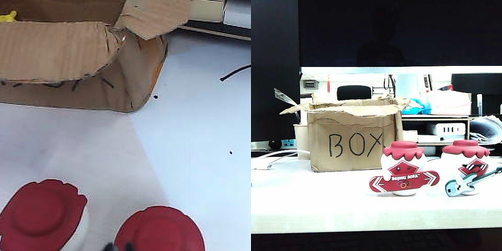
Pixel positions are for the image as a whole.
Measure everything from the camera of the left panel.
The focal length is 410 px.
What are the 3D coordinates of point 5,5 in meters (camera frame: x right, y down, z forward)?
(-0.143, -0.143, 0.490)

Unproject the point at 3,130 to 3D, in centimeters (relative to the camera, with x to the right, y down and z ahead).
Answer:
(-13.1, 0.5, 45.6)

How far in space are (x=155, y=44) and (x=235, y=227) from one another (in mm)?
204

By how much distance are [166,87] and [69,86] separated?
0.115m

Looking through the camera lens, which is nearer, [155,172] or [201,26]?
[155,172]

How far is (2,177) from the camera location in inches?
16.38

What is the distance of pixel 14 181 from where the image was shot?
41.2 cm

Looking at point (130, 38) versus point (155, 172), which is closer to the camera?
point (130, 38)

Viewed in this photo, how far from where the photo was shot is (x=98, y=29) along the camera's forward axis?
0.341m

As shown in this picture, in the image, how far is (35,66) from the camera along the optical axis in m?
0.339

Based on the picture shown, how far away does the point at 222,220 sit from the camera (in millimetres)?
366

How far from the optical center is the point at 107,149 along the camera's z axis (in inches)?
16.82

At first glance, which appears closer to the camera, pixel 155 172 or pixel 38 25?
pixel 38 25

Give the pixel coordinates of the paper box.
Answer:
(38, 52)

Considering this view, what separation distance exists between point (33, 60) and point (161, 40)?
17.2 cm

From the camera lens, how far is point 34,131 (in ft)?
1.481

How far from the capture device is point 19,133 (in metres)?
0.451

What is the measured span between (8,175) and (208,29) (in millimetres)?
277

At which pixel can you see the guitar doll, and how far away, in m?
(161, 249), 0.276 m
